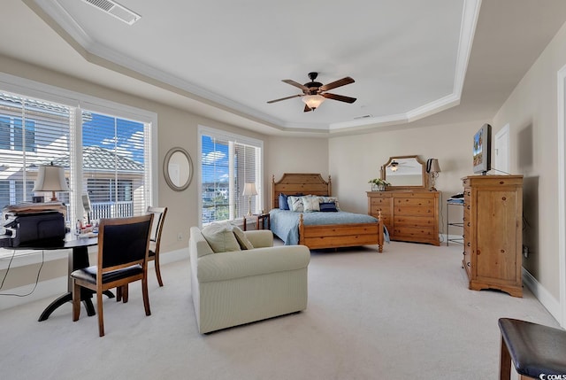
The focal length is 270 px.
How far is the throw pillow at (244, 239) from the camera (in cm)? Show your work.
Edge pixels: (233, 226), (249, 249)
Physical span ≈ 26.9 cm
Span in pixels = √((249 − 233)² + (249 − 226)²) = 28 px
Distance = focal length × physical span ÷ span in pixels = 270 × 26.9 ÷ 28 = 259.4 cm
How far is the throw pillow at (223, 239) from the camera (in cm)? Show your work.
Edge pixels: (201, 230), (240, 250)
Physical span ≈ 38.7 cm
Span in pixels = √((240 − 201)² + (250 − 230)²) = 44 px
Distance = focal length × physical span ÷ span in pixels = 270 × 38.7 ÷ 44 = 237.5 cm
